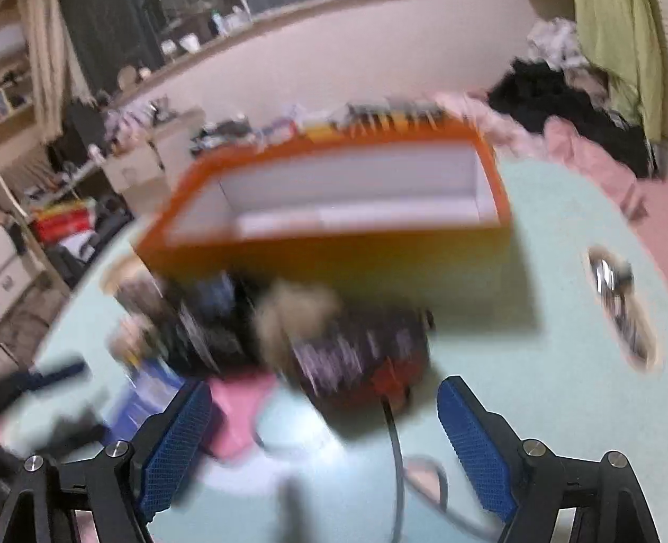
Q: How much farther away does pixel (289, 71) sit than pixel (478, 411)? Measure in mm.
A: 1184 mm.
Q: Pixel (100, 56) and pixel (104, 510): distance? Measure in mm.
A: They're about 2425 mm apart.
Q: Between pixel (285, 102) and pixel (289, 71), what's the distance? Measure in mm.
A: It's about 158 mm.
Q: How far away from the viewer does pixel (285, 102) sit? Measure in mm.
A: I'd say 1373 mm.
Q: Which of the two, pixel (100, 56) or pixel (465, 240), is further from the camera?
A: I'd go with pixel (100, 56).
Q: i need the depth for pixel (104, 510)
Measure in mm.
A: Estimated at 41 mm.
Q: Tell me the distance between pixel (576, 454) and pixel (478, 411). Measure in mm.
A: Looks like 84 mm.
